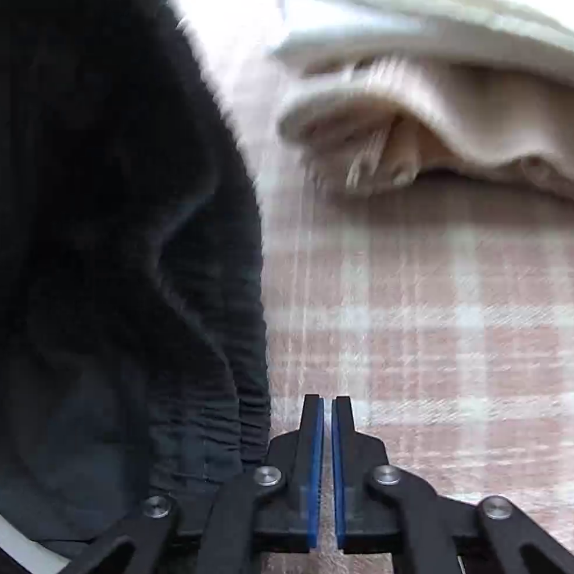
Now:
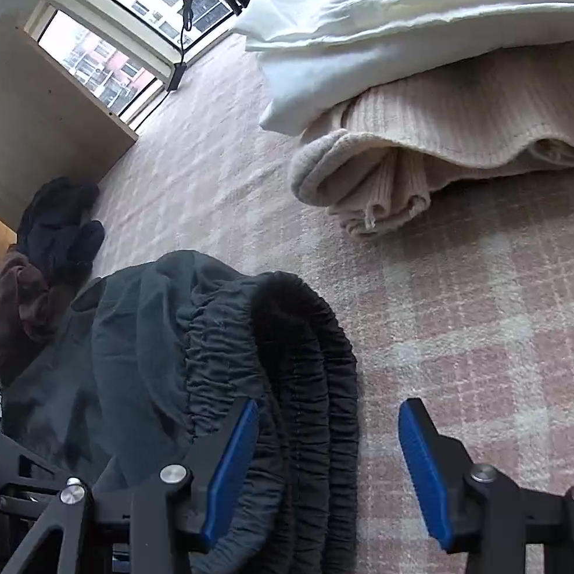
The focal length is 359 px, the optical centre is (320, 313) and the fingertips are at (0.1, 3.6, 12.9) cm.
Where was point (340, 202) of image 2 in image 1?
[320, 151]
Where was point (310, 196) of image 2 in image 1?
[293, 136]
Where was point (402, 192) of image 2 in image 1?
[390, 161]
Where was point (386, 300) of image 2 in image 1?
[340, 261]
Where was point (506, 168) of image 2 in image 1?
[493, 170]
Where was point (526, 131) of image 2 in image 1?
[526, 143]
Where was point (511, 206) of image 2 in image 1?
[482, 207]
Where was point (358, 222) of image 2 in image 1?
[332, 177]
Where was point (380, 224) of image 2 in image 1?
[361, 183]
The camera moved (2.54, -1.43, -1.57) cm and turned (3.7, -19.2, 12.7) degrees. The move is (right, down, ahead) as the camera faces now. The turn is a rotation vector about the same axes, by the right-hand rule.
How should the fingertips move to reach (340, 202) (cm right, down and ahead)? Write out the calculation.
Match in image 1: (320, 151)
Lens distortion: significant, but it mostly cancels in the depth
Corrected for the turn = (320, 151) rotated by (-3.7, 19.2, -12.7) degrees = (407, 163)
Shift in x = 407 − 340 = 67 px
Pixels from centre = 407 − 320 = 87 px
Depth = (focal length × move right − pixels from centre × move ahead) ÷ shift = (359 × 2.54 − 87 × (-1.57)) ÷ 67 = (911.86 − (-136.59)) ÷ 67 = 1048.45 ÷ 67 = 15.6 cm
Right of the camera = (x − centre x) × depth ÷ focal length = (340 − 320) × 15.6 ÷ 359 = 0.9 cm
Down from the camera = (y − centre y) × depth ÷ focal length = (202 − 313) × 15.6 ÷ 359 = -4.8 cm
Offset = (right, down, depth) − fingertips = (0.9, -4.8, 15.6) − (0.1, 3.6, 12.9) = (0.8, -8.4, 2.7) cm
Is that point where the fingertips would close? no
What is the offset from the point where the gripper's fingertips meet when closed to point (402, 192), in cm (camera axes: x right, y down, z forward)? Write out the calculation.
Match in image 1: (390, 161)
Lens distortion: significant, but it mostly cancels in the depth
Corrected for the turn = (390, 161) rotated by (-3.7, 19.2, -12.7) degrees = (486, 146)
Shift in x = 486 − 402 = 84 px
Pixels from centre = 486 − 320 = 166 px
Depth = (focal length × move right − pixels from centre × move ahead) ÷ shift = (359 × 2.54 − 166 × (-1.57)) ÷ 84 = (911.86 − (-260.62)) ÷ 84 = 1172.48 ÷ 84 = 14.0 cm
Right of the camera ≈ 3.4 cm
Down from the camera ≈ -5.0 cm
Offset = (right, down, depth) − fingertips = (3.4, -5.0, 14.0) − (0.1, 3.6, 12.9) = (3.3, -8.6, 1.1) cm
Is that point where the fingertips would close? no
